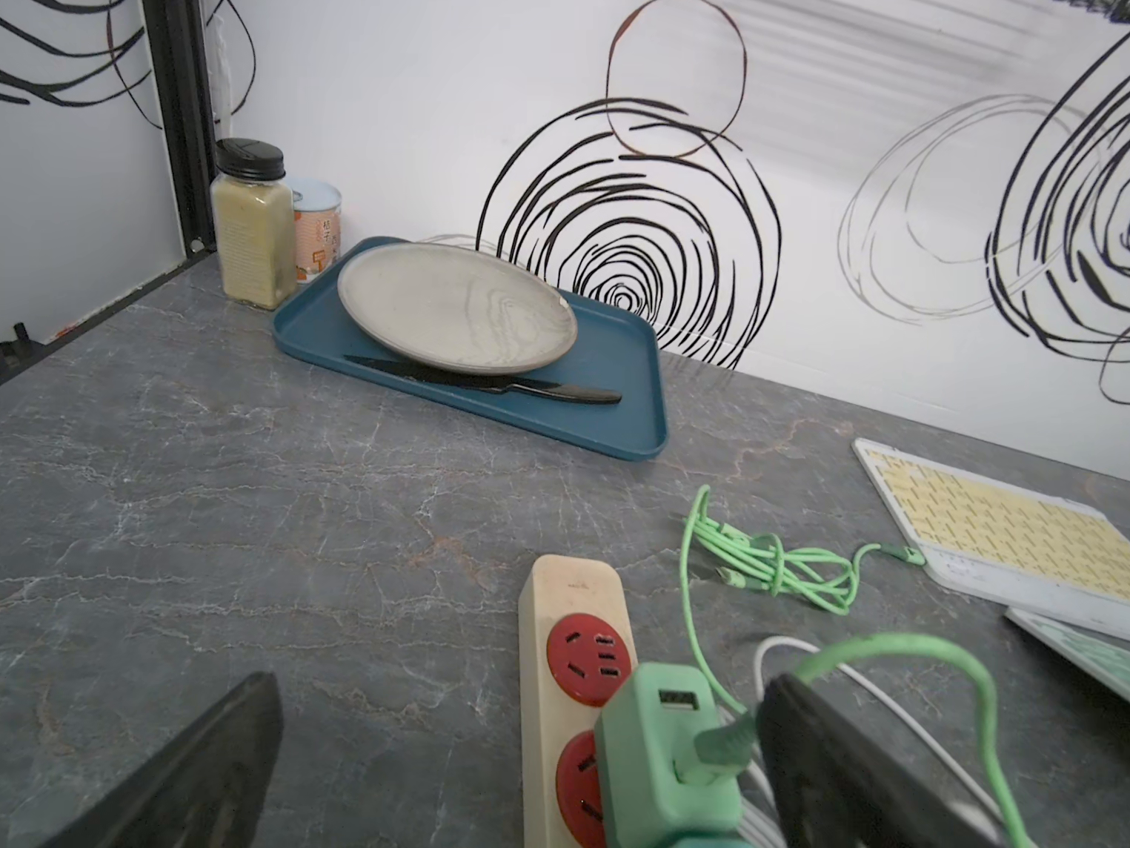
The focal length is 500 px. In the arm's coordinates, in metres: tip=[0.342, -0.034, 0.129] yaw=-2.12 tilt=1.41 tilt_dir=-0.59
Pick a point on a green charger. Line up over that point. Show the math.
Green charger: pixel (662, 760)
Going straight down, the gripper lands: below the image
Offset right in the image ≈ 0.053 m
Offset up in the image ≈ 0.010 m
Image right, in the arm's axes = (cos(yaw), sin(yaw)) = (cos(-2.12), sin(-2.12)) = (-0.522, -0.853)
Image up, in the arm's axes = (-sin(yaw), cos(yaw)) = (0.853, -0.522)
Move = offset right × image right + offset up × image up = 0.053 × (-0.522, -0.853) + 0.010 × (0.853, -0.522) = (-0.019, -0.050) m
New position = tip + move = (0.342, -0.034) + (-0.019, -0.050) = (0.323, -0.084) m
Distance to move = √((-0.019)² + (-0.050)²) = 0.053 m
Lined up already (within 0.02 m)? 0.053 ≥ 0.02, so no
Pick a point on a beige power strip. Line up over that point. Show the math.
Beige power strip: pixel (573, 596)
Going straight down, the gripper lands: below the image
Offset right in the image ≈ 0.050 m
Offset up in the image ≈ 0.091 m
Image right, in the arm's axes = (cos(yaw), sin(yaw)) = (cos(-2.12), sin(-2.12)) = (-0.522, -0.853)
Image up, in the arm's axes = (-sin(yaw), cos(yaw)) = (0.853, -0.522)
Move = offset right × image right + offset up × image up = 0.050 × (-0.522, -0.853) + 0.091 × (0.853, -0.522) = (0.052, -0.090) m
New position = tip + move = (0.342, -0.034) + (0.052, -0.090) = (0.394, -0.124) m
Distance to move = √(0.052² + (-0.090)²) = 0.104 m
Lined up already (within 0.02 m)? 0.104 ≥ 0.02, so no
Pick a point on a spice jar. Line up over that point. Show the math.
Spice jar: pixel (251, 227)
Going straight down, the gripper lands: below the image
Offset right in the image ≈ -0.183 m
Offset up in the image ≈ 0.308 m
Image right, in the arm's axes = (cos(yaw), sin(yaw)) = (cos(-2.12), sin(-2.12)) = (-0.522, -0.853)
Image up, in the arm's axes = (-sin(yaw), cos(yaw)) = (0.853, -0.522)
Move = offset right × image right + offset up × image up = -0.183 × (-0.522, -0.853) + 0.308 × (0.853, -0.522) = (0.358, -0.005) m
New position = tip + move = (0.342, -0.034) + (0.358, -0.005) = (0.700, -0.039) m
Distance to move = √(0.358² + (-0.005)²) = 0.358 m
Lined up already (within 0.02 m)? 0.358 ≥ 0.02, so no
